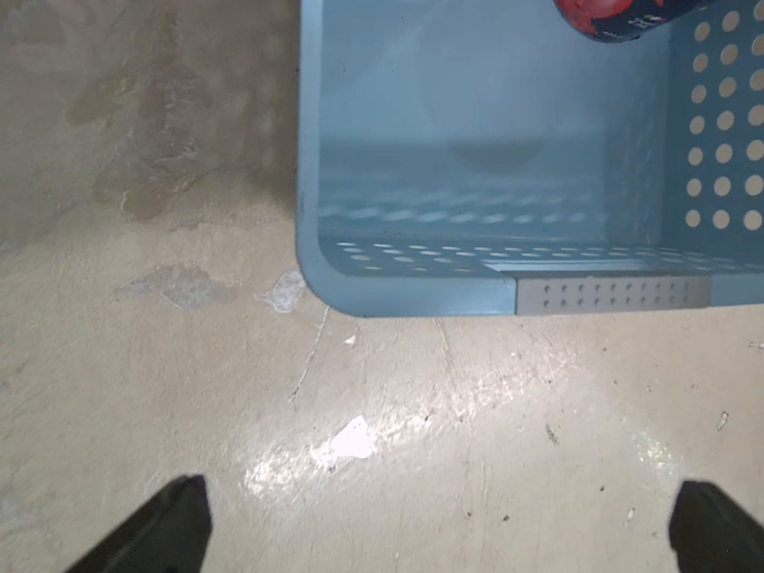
finger alignment to the light blue basket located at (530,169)	38 mm to the right, 2 mm up
the light blue basket z-depth	243 mm
